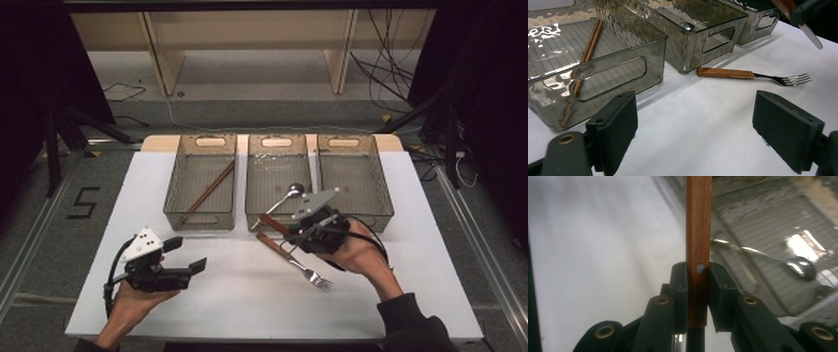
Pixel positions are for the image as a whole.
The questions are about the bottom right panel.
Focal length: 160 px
Q: How far into the scene is the spoon located at column 797, row 265, counting from the camera? In centimetres, please. Digits only.
A: 24.9
Q: Can you measure the spoon located at column 797, row 265 to the spot at pixel column 795, row 205? In centimetres, please. Digits only.
A: 13.7
Q: Is the spot at pixel column 583, row 317 set back farther from the camera than the spot at pixel column 824, row 301? (Y/N)
A: N.
